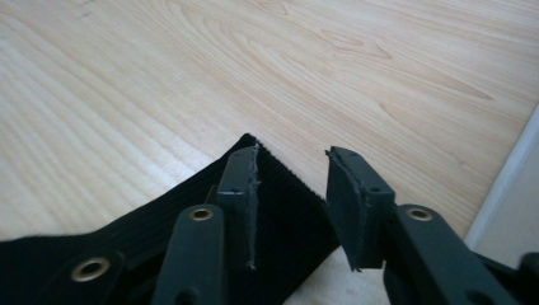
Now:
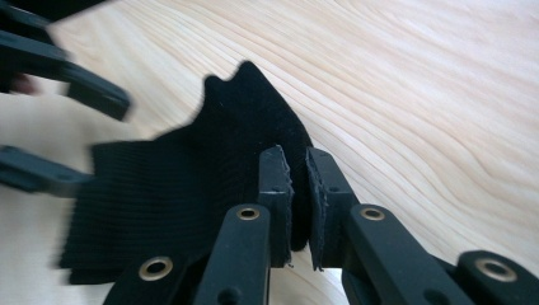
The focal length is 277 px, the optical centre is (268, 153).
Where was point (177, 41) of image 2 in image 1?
out of view
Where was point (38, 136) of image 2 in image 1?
out of view
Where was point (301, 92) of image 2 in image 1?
[119, 151]
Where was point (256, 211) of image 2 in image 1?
on the gripper
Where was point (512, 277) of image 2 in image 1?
on the gripper
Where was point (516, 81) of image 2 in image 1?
[354, 127]
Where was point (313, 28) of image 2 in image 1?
[154, 57]
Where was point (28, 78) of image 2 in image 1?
out of view
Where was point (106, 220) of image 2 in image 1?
out of view
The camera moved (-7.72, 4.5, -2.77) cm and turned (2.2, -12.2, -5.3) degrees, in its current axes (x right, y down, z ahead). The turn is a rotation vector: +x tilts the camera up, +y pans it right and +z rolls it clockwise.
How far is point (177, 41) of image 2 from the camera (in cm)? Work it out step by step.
In image 1: out of view, so can't triangulate
Estimated depth ≈ 28.0 cm
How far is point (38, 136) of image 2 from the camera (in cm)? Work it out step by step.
In image 1: out of view, so can't triangulate
Estimated depth ≈ 21.8 cm
